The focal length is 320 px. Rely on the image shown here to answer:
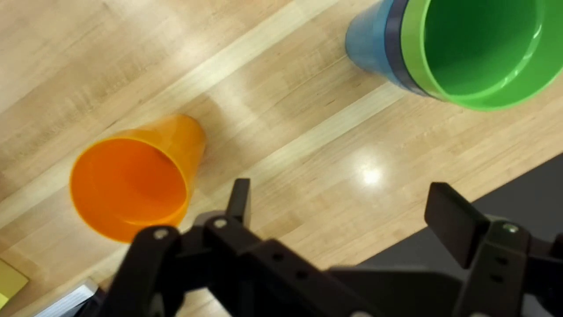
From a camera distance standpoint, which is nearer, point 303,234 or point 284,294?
point 284,294

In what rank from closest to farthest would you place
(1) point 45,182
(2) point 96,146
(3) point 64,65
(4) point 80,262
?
1. (2) point 96,146
2. (3) point 64,65
3. (1) point 45,182
4. (4) point 80,262

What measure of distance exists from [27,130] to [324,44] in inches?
14.08

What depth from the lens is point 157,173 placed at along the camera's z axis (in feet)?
1.129

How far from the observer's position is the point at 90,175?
256 mm

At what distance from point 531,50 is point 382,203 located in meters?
0.261

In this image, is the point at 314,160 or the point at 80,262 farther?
the point at 80,262

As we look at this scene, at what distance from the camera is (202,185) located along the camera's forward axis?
0.408 m

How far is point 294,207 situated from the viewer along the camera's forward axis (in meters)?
0.425

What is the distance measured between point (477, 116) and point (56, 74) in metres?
0.494

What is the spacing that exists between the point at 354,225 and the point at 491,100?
271mm

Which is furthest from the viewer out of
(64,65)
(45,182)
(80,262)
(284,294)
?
(80,262)

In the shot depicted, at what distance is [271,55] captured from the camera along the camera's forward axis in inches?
14.32

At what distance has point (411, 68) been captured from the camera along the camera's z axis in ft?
0.658

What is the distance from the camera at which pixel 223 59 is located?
36.3 centimetres

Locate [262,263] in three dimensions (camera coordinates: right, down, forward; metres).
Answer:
(-0.005, 0.028, 0.086)

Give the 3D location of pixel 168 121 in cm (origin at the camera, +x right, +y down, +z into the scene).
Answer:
(-11.3, -3.7, 32.2)

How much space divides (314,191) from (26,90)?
0.354m

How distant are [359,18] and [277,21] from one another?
0.292 feet

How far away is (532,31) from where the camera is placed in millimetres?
201

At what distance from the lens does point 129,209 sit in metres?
0.286

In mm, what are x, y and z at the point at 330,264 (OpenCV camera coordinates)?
(68, 149, 453)

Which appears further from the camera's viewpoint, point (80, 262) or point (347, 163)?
point (80, 262)
